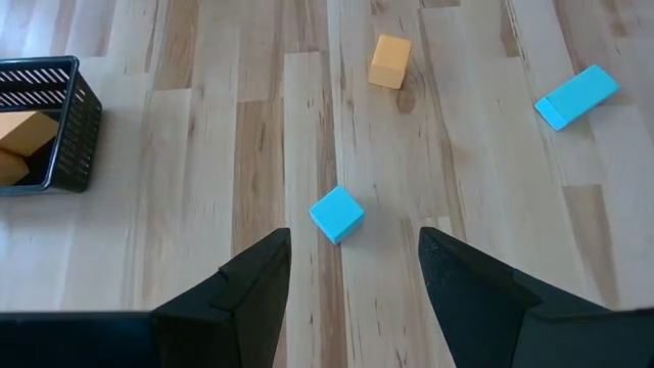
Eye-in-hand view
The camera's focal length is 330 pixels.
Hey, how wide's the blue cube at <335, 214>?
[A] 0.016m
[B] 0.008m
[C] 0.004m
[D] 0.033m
[D] 0.033m
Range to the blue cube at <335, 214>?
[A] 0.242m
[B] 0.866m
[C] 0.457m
[A] 0.242m
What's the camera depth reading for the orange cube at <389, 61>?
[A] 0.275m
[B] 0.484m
[A] 0.275m
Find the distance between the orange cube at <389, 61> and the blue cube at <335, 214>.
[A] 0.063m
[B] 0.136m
[B] 0.136m
